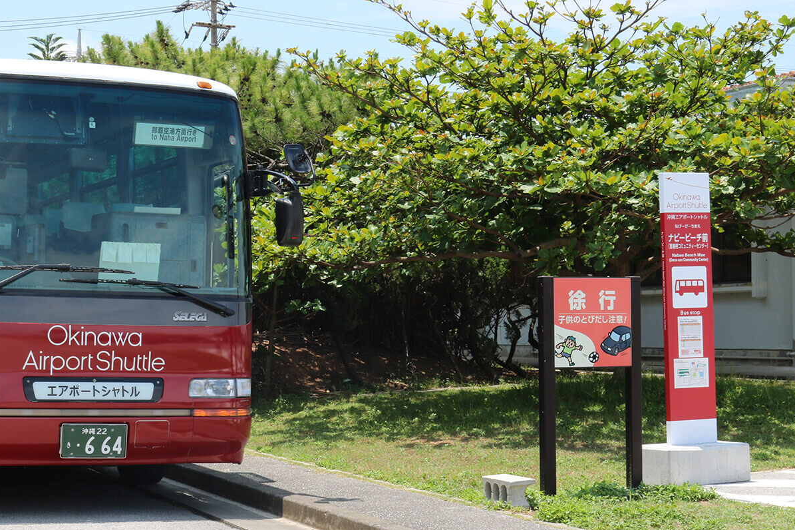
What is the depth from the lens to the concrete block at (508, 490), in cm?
689.5
